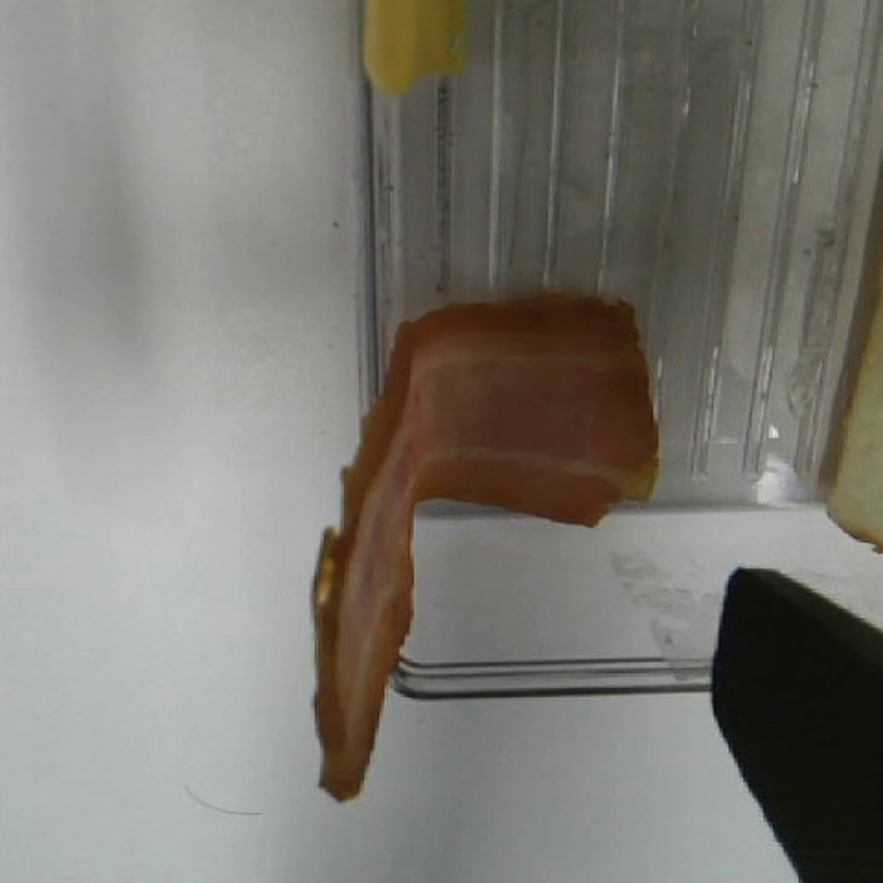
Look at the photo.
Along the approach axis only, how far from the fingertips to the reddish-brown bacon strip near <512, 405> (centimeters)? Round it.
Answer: 7 centimeters
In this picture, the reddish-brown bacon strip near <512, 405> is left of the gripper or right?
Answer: right
